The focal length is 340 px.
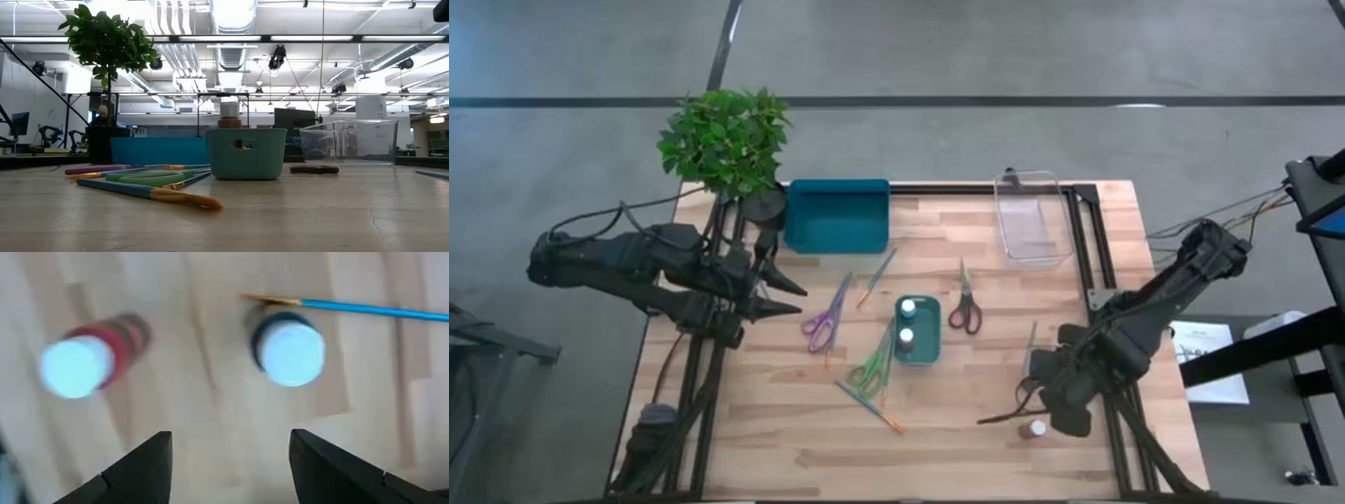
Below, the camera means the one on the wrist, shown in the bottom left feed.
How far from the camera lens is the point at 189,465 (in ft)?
0.88

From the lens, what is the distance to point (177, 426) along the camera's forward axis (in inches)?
10.25

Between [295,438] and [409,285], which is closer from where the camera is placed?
[295,438]

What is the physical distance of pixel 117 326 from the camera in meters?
0.19

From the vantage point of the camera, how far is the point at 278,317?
17.6 cm

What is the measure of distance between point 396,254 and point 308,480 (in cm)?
19.3

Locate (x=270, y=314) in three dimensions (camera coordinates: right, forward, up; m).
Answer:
(0.031, 0.236, 0.044)

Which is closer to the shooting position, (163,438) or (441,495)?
(163,438)

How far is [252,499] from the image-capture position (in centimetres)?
27.7

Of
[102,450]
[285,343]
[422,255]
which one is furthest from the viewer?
[102,450]

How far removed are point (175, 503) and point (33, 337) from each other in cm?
17.2

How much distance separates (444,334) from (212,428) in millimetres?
176

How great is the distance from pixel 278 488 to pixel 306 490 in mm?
192

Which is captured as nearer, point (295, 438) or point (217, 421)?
point (295, 438)

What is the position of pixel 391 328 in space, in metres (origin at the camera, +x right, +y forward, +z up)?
(0.114, 0.239, 0.034)

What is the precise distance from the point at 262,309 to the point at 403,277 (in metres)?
0.09

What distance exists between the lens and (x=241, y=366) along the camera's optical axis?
0.25 meters

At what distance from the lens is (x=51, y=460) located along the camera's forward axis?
27.0cm

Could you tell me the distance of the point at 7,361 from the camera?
248mm

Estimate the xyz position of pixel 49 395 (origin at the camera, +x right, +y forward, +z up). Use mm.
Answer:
(-137, 255, -14)

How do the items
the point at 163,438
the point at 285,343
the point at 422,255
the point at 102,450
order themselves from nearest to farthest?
1. the point at 163,438
2. the point at 285,343
3. the point at 422,255
4. the point at 102,450

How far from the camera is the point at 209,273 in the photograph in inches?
9.06

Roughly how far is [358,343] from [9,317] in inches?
9.90
